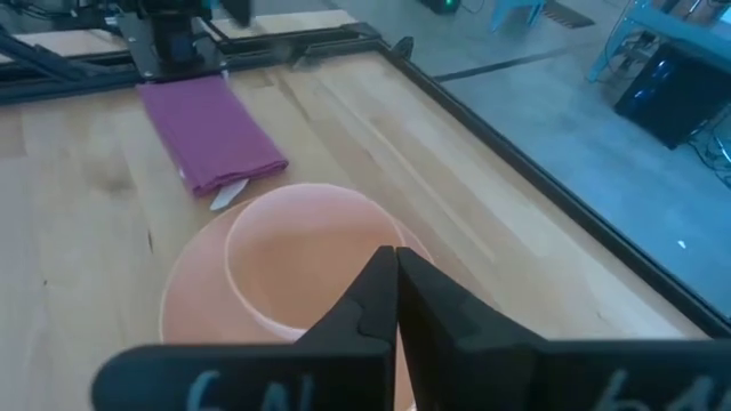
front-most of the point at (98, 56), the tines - tines not found
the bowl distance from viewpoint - 40.7 centimeters
